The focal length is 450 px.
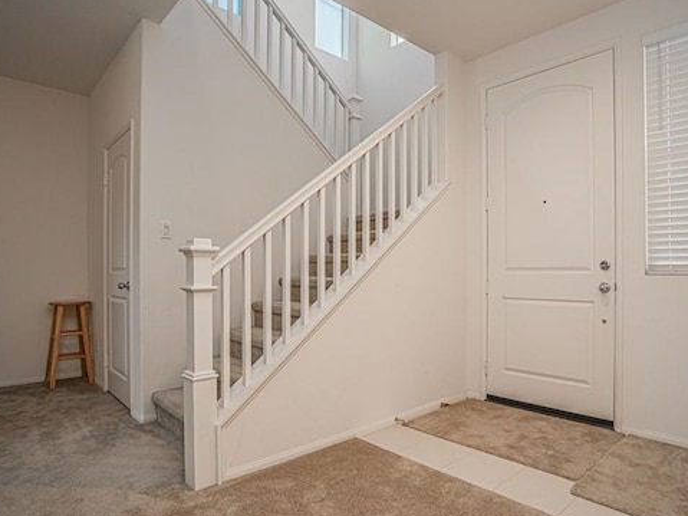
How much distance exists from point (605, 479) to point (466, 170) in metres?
2.18

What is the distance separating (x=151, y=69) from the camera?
2971 millimetres

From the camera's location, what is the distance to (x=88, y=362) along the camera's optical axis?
12.8ft

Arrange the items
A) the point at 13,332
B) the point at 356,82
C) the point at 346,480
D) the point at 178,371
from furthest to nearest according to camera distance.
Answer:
the point at 356,82 > the point at 13,332 > the point at 178,371 > the point at 346,480

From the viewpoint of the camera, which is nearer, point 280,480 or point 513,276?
point 280,480

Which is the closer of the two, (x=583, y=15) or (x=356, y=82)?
(x=583, y=15)

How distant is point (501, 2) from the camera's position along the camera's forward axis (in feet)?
8.59

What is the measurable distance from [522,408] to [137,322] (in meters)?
2.62

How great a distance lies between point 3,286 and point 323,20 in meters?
4.27

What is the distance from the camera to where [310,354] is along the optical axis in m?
2.37

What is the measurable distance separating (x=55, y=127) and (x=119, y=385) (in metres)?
2.44

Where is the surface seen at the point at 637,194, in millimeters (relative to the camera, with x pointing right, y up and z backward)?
(1685, 363, -2529)

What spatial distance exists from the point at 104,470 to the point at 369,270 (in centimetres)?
167

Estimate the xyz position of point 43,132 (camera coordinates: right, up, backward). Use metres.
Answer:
(-2.65, 1.11, -4.07)

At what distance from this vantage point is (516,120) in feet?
10.2

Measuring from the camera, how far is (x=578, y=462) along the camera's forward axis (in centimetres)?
218

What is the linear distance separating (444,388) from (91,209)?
343cm

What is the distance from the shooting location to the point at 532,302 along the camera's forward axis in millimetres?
3010

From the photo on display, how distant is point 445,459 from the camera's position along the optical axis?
2.26m

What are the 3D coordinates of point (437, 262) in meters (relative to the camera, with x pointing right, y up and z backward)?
(0.65, -0.03, -3.11)

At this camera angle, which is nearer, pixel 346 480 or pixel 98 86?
pixel 346 480

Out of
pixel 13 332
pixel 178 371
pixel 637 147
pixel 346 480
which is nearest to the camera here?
pixel 346 480

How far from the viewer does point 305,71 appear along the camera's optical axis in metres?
3.99
